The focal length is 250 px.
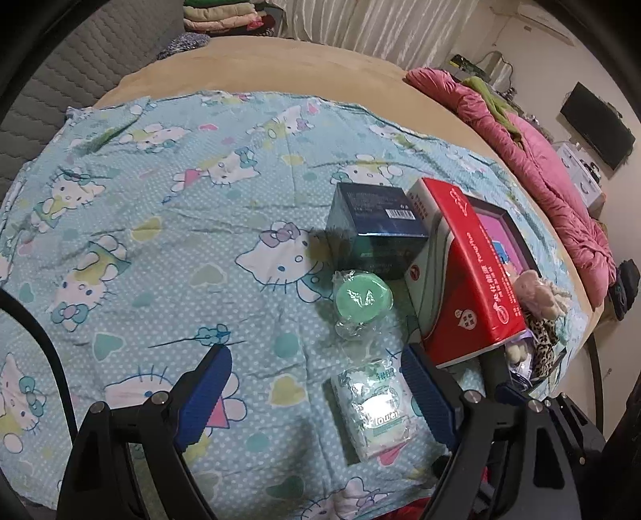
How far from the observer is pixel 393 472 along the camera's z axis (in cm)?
15.8

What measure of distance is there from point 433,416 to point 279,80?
696 millimetres

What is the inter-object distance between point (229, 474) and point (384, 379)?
0.14 m

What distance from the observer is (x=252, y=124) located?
1.107ft

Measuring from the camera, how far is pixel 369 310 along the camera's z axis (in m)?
0.19

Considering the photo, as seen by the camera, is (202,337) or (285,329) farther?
(285,329)

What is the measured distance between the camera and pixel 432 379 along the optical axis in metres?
0.08

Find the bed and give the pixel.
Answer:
[281, 68]

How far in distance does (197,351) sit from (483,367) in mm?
294

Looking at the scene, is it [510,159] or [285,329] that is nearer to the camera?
[285,329]

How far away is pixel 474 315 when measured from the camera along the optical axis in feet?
0.54

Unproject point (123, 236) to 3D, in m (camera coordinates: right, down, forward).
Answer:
(-0.202, -0.045, 0.193)

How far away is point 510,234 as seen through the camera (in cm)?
36.5

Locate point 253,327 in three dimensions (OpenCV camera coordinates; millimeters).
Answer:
(-52, 39, 192)

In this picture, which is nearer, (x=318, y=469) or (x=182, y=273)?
(x=318, y=469)

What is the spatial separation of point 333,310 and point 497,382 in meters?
0.21

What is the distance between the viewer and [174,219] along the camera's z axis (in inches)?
8.68

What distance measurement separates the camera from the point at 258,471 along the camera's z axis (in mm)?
135

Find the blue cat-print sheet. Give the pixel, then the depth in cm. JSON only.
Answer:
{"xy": [160, 224], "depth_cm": 21.3}
